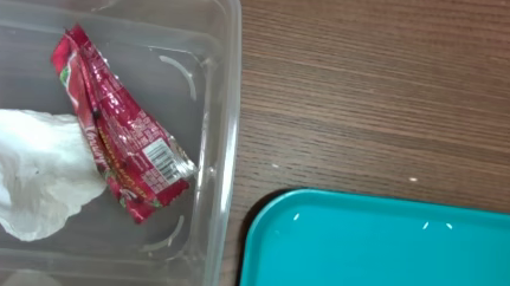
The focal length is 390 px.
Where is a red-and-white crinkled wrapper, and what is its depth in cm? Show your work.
Location: (146, 167)
Endpoints: (53, 53), (171, 200)
Size in the image = √((171 − 53)² + (200 − 53)²) = 189 px
True size ≈ 13.2 cm
Depth = focal length × true size / size in the image = 390 × 13.2 / 189 = 27.2 cm
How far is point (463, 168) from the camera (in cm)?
33.1
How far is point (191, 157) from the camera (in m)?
0.30
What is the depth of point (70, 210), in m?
0.28
